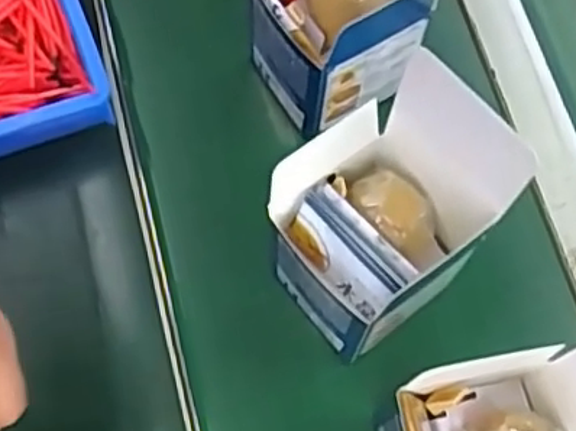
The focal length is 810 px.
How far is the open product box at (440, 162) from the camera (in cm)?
44.9
